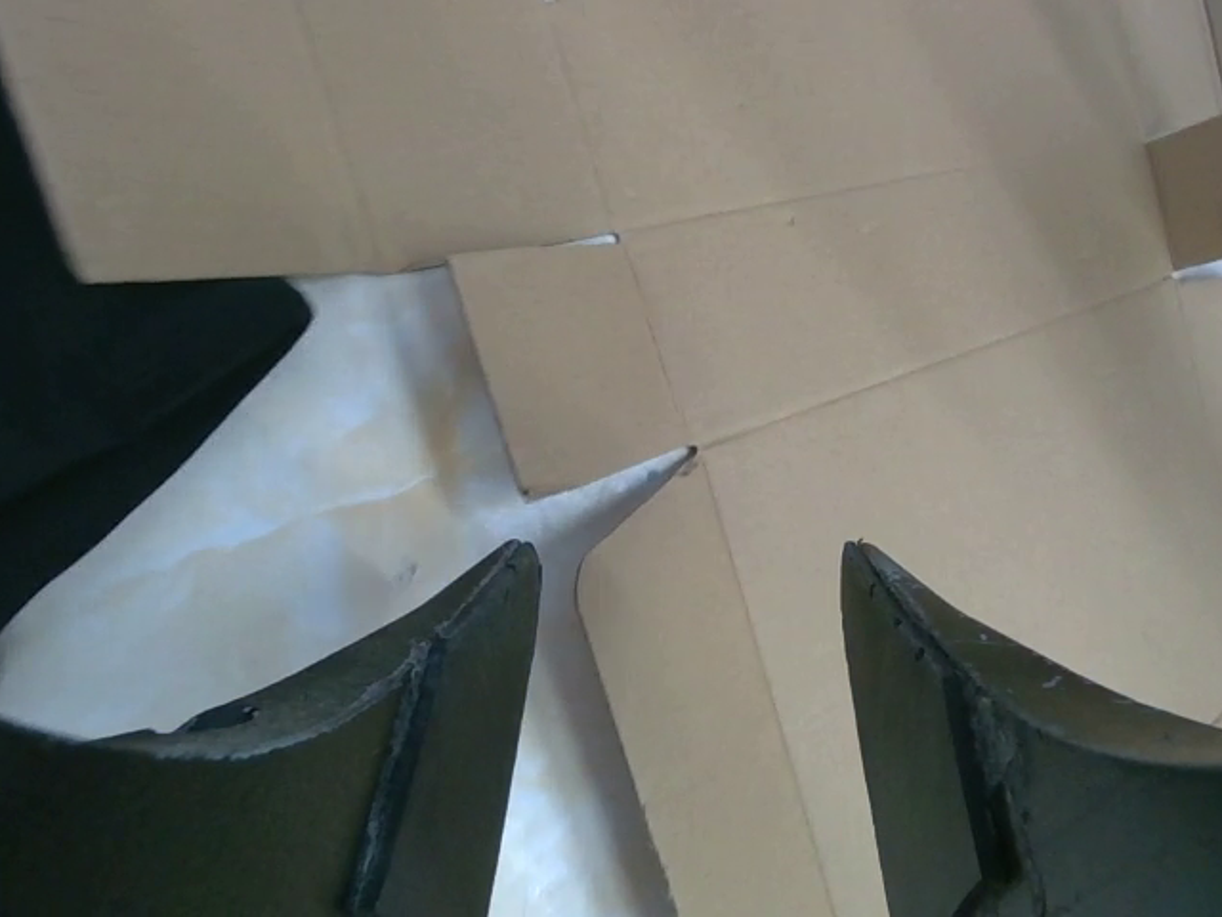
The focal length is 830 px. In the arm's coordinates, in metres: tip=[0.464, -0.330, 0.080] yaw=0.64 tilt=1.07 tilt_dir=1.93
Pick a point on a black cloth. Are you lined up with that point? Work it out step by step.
Black cloth: pixel (52, 383)
Spot straight below the gripper: (584, 565)
Offset right in the picture ≈ -0.104 m
Offset up in the picture ≈ 0.031 m
Picture right, in the arm's axes = (cos(yaw), sin(yaw)) = (cos(0.64), sin(0.64)) = (0.802, 0.597)
Picture up, in the arm's axes = (-sin(yaw), cos(yaw)) = (-0.597, 0.802)
Move = offset right × picture right + offset up × picture up = -0.104 × (0.802, 0.597) + 0.031 × (-0.597, 0.802) = (-0.102, -0.037) m
Goal = tip + move = (0.464, -0.330) + (-0.102, -0.037) = (0.362, -0.367) m
Length of the move = √((-0.102)² + (-0.037)²) = 0.109 m
Lined up (within 0.02 m)? 0.109 ≥ 0.02, so no
